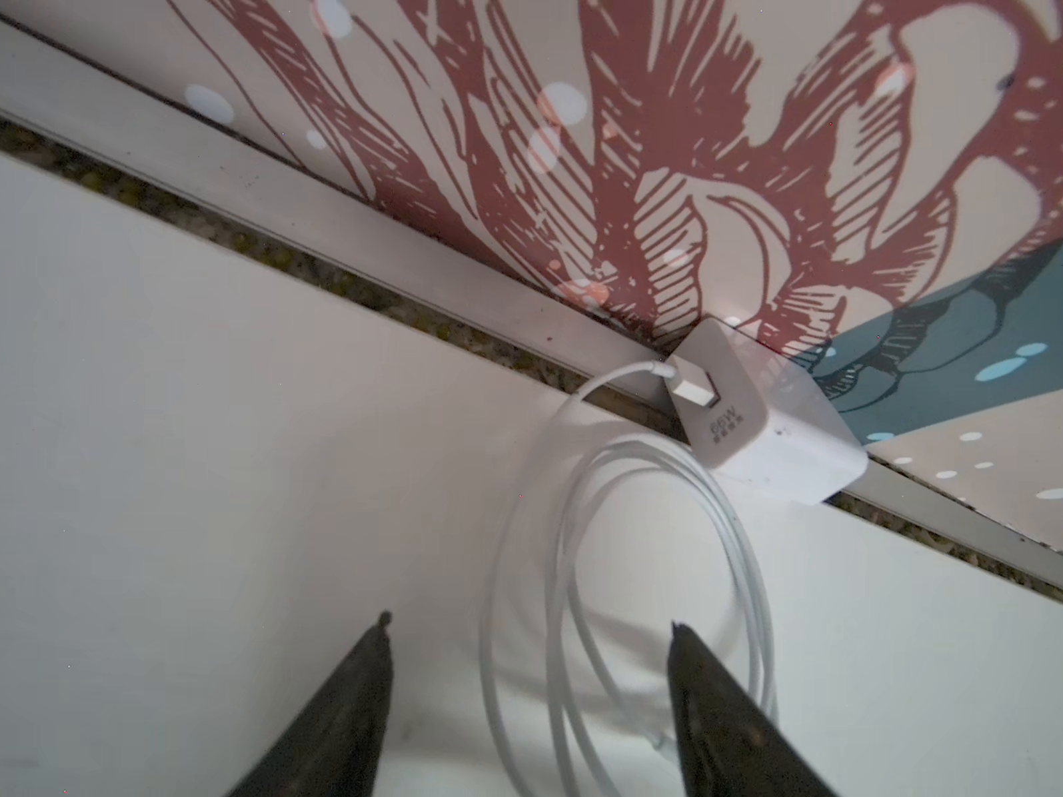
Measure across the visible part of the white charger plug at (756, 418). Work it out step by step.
Physical span: about 6.8 cm
Edge pixels: (677, 374), (859, 476)
Span in pixels = sqrt((859 - 677)^2 + (476 - 374)^2) = 209 px
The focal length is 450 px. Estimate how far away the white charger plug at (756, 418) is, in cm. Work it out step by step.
Depth = focal length * physical span / span in pixels = 450 * 6.8 / 209 = 14.6 cm
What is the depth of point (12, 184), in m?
0.087
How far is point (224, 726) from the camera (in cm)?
8.4
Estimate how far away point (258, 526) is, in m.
0.093
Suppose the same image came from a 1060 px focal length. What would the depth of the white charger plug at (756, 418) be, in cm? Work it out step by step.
Depth = focal length * physical span / span in pixels = 1060 * 6.8 / 209 = 34.5 cm
